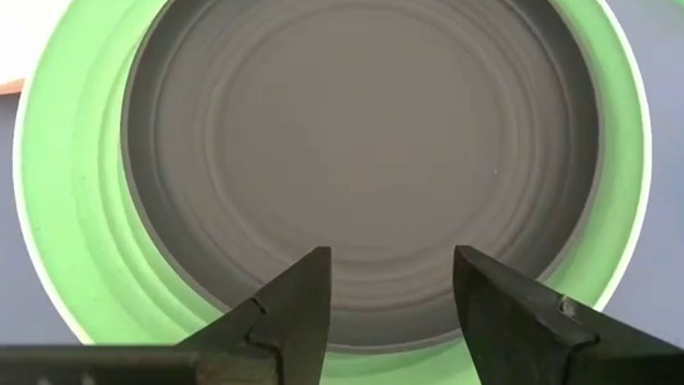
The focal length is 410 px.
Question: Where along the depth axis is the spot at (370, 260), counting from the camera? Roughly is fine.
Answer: Roughly 167 mm from the viewpoint.

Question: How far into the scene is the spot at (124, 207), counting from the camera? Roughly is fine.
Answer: 177 mm, roughly.

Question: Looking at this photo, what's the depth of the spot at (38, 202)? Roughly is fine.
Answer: I'd estimate 155 mm.

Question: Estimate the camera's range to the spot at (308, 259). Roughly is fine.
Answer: Maybe 96 mm.

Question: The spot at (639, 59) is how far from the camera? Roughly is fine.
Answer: Close to 213 mm.

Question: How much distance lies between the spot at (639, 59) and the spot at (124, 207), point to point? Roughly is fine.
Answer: roughly 265 mm

